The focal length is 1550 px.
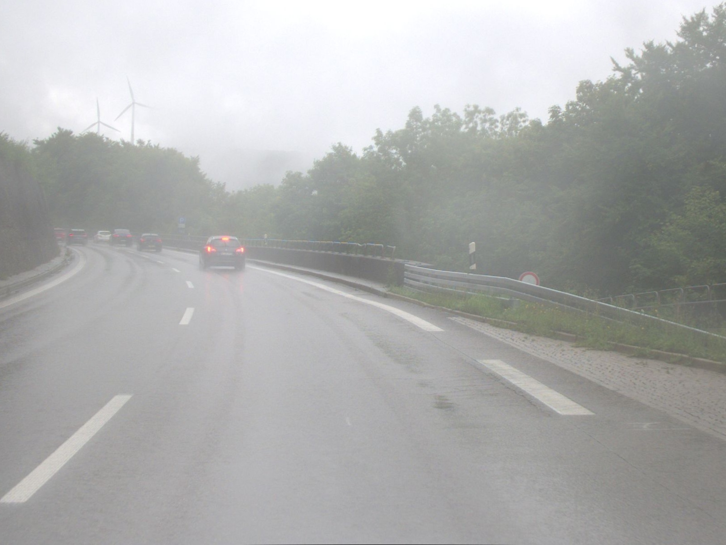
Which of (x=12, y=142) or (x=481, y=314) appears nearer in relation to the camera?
(x=481, y=314)

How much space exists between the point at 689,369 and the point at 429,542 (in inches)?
418

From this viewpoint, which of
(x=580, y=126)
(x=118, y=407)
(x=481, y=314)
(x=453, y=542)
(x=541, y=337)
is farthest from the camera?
(x=580, y=126)

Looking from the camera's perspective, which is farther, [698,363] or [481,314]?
[481,314]

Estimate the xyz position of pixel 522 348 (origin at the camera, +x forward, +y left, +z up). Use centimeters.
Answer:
(2140, -219, -103)

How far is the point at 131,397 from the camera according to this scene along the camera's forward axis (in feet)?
47.9

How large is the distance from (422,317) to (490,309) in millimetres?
1310

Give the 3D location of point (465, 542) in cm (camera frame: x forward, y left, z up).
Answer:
(778, -51, -134)

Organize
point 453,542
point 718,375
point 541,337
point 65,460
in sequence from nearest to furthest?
1. point 453,542
2. point 65,460
3. point 718,375
4. point 541,337

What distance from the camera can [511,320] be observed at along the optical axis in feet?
87.3

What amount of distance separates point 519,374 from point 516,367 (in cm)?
100

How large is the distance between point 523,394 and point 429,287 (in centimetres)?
2102

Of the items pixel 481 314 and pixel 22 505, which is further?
pixel 481 314

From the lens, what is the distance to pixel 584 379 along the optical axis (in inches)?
658

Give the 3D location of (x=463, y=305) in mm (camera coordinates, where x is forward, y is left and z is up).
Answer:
(30982, -2010, -652)

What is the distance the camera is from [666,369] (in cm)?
1825

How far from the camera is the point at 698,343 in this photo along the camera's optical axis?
1925 cm

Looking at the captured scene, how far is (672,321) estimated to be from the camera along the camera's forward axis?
20.1m

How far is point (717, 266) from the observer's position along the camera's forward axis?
635 inches

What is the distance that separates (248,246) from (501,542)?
58254mm

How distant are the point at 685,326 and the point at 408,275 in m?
23.2

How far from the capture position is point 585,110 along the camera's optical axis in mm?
69747

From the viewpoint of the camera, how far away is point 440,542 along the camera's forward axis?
25.8 ft
